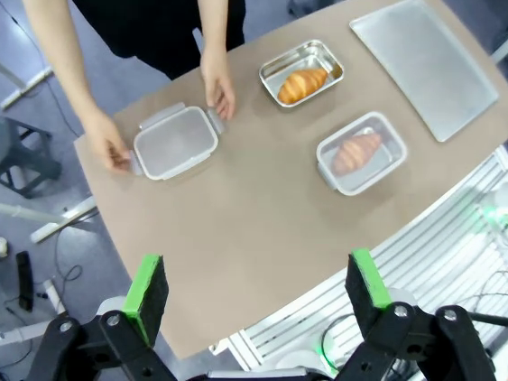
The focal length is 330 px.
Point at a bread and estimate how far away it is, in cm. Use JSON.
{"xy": [302, 82], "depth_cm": 73.1}
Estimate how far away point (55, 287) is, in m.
1.509
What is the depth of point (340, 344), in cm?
75.5
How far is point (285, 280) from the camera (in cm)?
67.5
